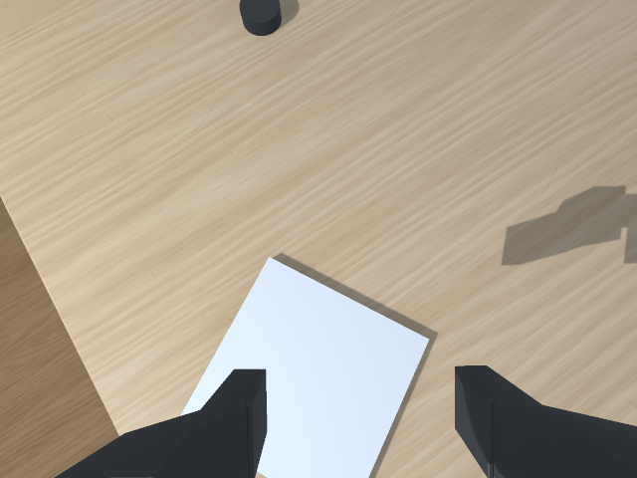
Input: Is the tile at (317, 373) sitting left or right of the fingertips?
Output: left
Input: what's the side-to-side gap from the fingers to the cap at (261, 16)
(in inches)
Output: 2.0in left
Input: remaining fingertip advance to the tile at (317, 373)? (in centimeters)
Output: approximately 10.6cm
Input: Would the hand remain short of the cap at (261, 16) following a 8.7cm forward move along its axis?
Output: yes
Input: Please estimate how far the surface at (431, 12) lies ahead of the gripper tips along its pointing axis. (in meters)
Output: approximately 0.179m
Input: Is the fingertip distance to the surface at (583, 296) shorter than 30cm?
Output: yes
